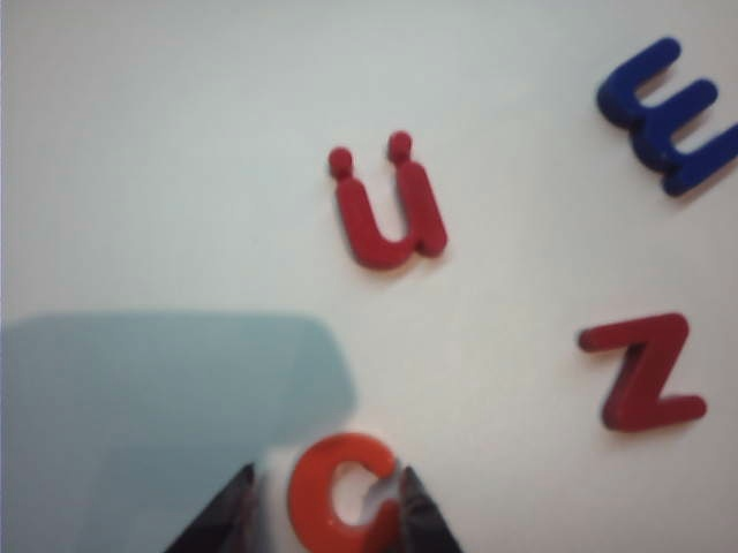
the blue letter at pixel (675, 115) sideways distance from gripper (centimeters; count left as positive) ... -7.8
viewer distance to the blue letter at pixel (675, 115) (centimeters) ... 12.2
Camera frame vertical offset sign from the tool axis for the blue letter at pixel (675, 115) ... up
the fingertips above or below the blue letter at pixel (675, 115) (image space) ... below
